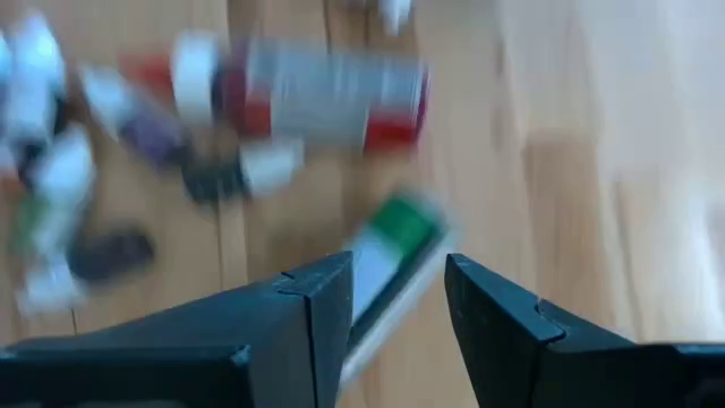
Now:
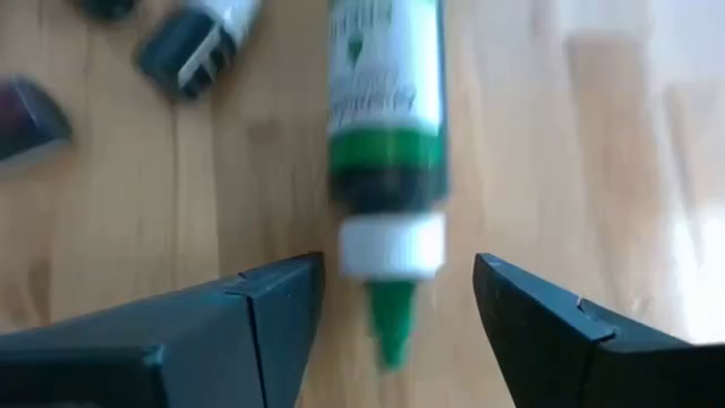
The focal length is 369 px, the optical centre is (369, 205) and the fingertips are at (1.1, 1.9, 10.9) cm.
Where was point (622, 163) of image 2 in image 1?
[571, 247]
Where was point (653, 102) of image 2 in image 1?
[600, 195]
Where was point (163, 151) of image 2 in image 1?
[211, 246]
